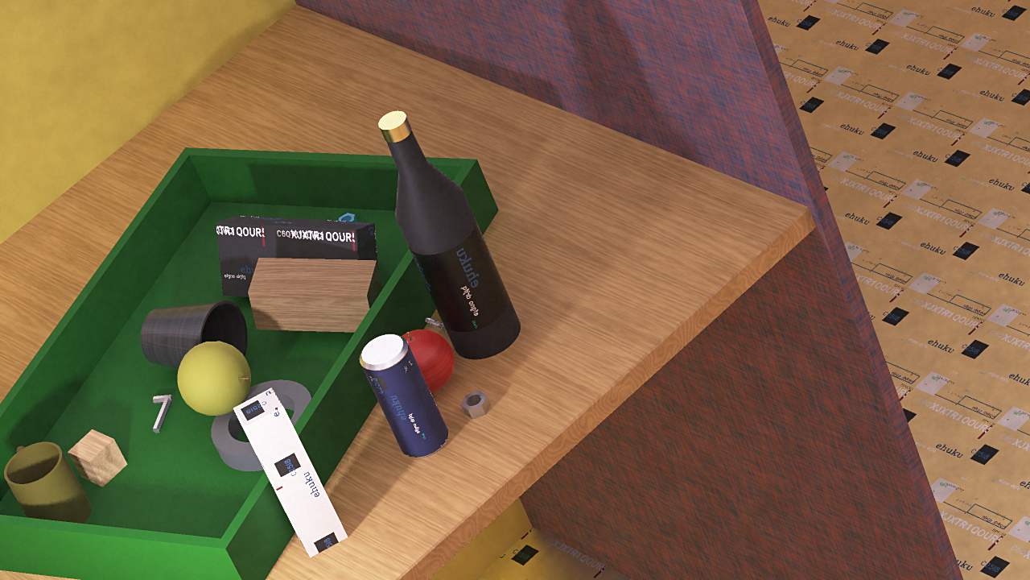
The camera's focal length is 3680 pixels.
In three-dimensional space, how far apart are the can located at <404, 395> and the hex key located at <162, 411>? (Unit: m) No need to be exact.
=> roughly 0.4 metres
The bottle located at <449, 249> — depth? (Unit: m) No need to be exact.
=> I'd say 3.8 metres.
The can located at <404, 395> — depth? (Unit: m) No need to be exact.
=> It's 3.8 metres away.
